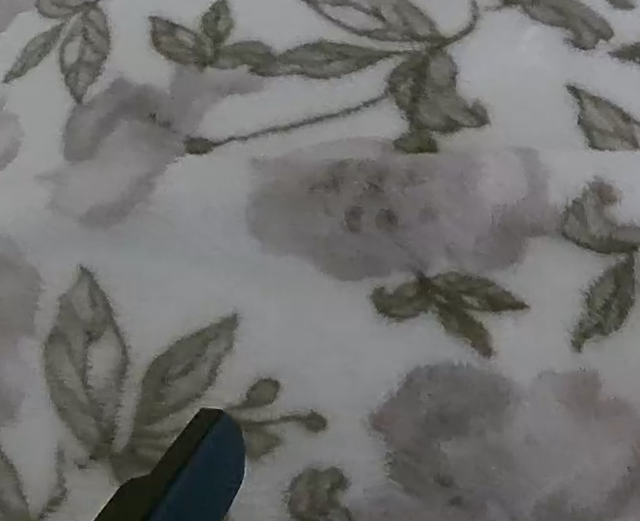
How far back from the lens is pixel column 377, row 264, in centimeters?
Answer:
14.6
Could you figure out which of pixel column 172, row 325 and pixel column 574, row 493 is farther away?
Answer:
pixel column 172, row 325
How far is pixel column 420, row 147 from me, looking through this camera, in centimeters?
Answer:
16.0
